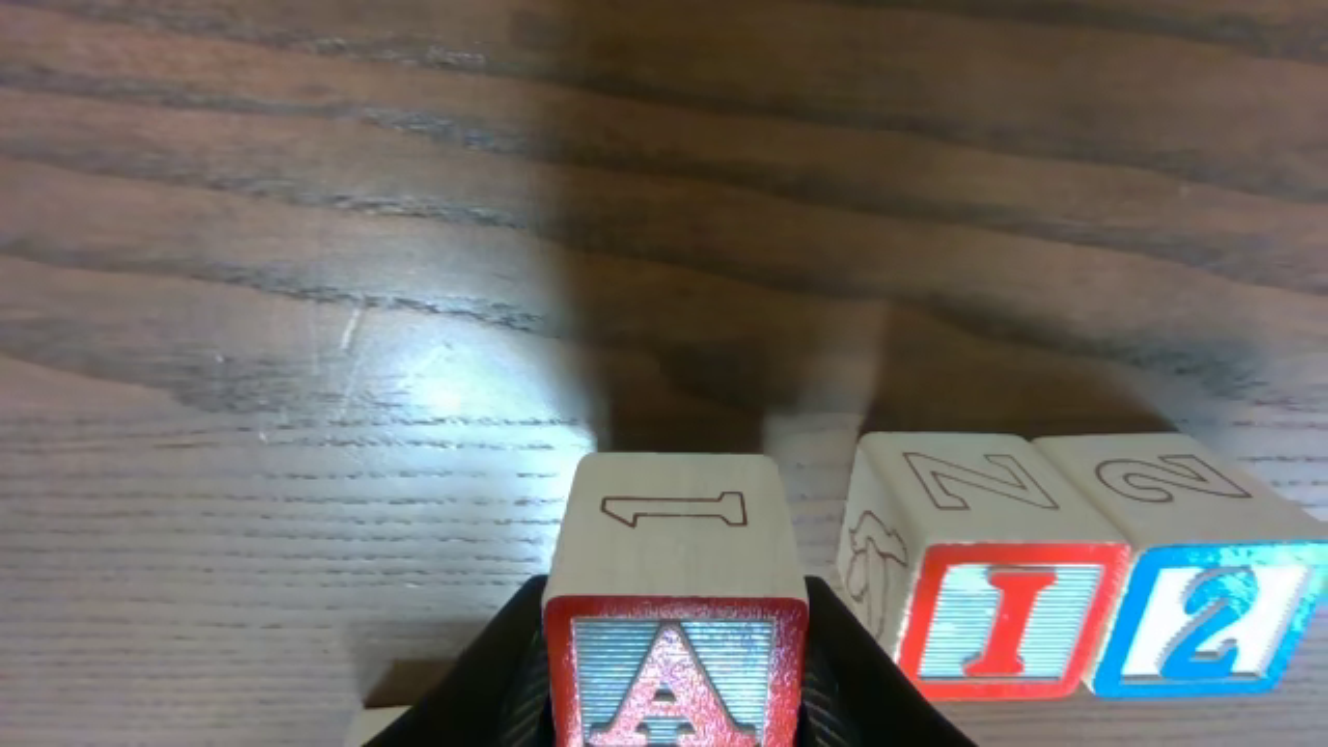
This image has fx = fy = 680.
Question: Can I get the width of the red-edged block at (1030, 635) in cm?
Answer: About 2.8 cm, judging by the image.

